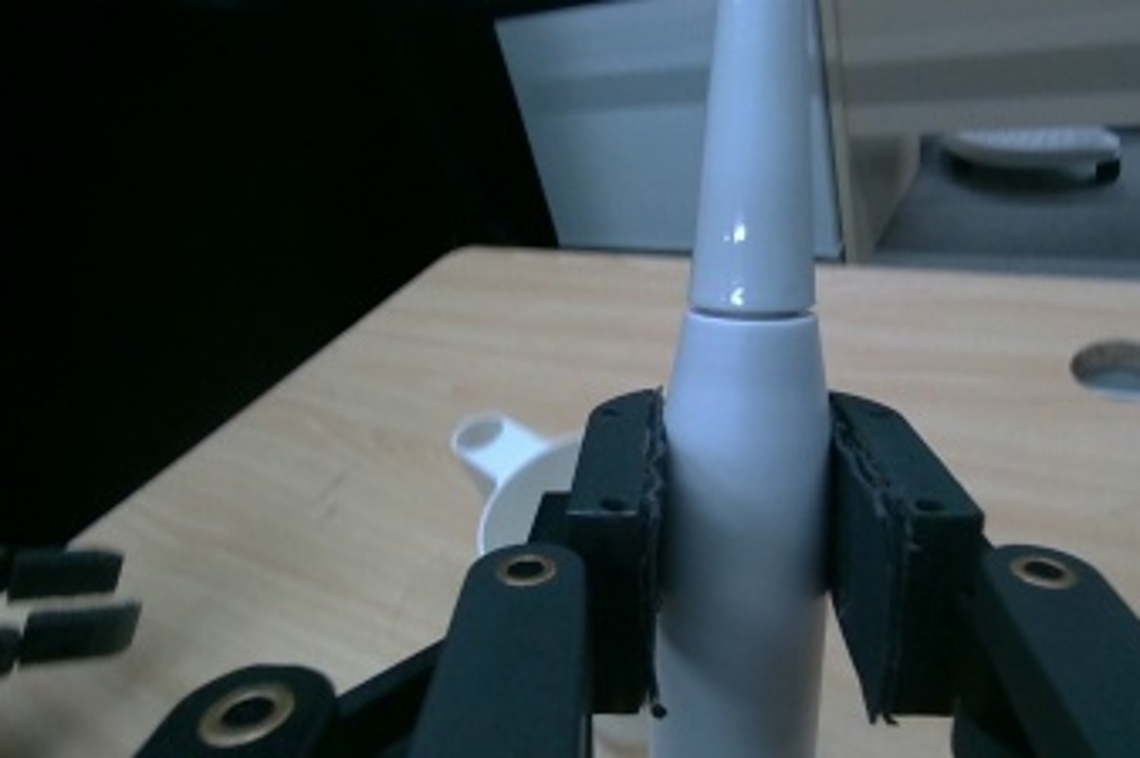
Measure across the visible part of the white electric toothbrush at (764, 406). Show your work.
Physical span ≈ 2.0 cm
Edge pixels: (666, 403), (825, 409)
Span in pixels = √((825 - 666)² + (409 - 403)²) = 159 px
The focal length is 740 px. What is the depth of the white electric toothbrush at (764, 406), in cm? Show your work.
Depth = focal length · physical span / span in pixels = 740 · 2.0 / 159 = 9.3 cm
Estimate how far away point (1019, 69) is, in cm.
119.1
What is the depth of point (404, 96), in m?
1.335
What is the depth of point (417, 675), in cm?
6.8
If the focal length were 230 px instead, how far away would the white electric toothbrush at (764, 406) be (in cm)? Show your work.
Depth = focal length · physical span / span in pixels = 230 · 2.0 / 159 = 2.9 cm
